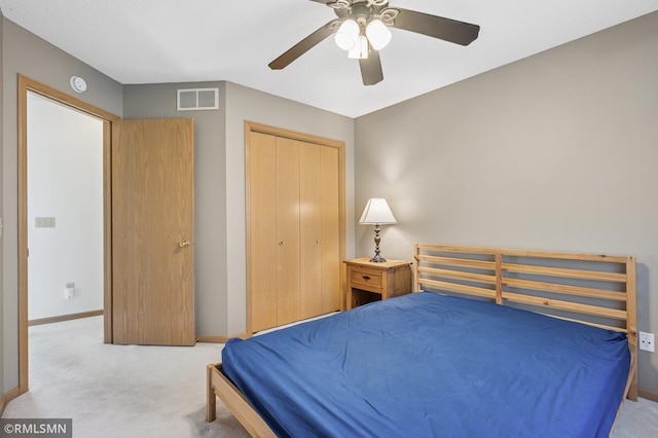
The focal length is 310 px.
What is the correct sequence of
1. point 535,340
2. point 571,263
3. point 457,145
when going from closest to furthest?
point 535,340
point 571,263
point 457,145

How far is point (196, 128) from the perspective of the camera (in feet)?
10.0

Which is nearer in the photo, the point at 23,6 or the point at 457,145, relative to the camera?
the point at 23,6

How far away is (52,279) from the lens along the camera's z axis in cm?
362

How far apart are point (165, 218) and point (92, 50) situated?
1.45 m

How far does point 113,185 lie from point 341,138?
101 inches

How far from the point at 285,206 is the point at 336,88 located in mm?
1358

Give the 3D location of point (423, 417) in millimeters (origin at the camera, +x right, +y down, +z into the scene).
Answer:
(335, 708, 1102)

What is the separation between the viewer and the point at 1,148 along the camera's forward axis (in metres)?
2.01

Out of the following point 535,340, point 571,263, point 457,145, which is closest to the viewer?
point 535,340

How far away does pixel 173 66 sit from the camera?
2.70m

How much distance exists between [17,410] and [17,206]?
4.32ft

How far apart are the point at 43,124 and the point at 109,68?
1.63 meters

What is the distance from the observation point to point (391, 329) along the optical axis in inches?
77.8

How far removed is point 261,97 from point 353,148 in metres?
1.38

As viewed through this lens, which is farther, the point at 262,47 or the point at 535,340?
the point at 262,47

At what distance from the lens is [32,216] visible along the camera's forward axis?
3527mm

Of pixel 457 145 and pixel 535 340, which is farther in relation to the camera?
pixel 457 145

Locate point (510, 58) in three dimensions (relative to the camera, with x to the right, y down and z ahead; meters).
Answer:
(1.50, -1.33, 2.56)

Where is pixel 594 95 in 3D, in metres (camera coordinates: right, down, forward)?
(1.92, -0.89, 2.23)

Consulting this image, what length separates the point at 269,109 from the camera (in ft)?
10.9

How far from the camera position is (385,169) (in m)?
3.71

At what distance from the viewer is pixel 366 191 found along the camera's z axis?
13.0ft
